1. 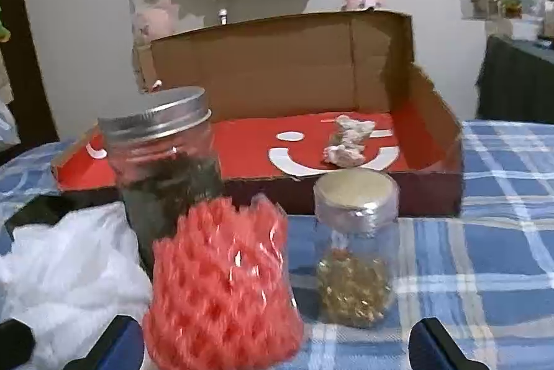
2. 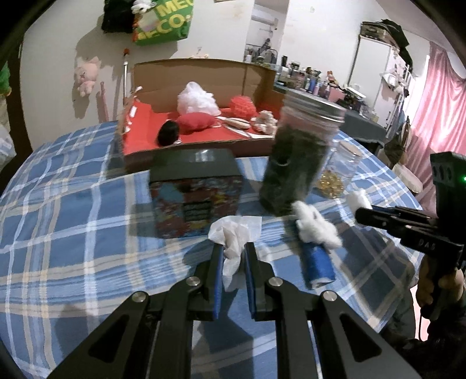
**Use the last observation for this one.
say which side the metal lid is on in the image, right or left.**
right

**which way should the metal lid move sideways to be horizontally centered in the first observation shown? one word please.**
right

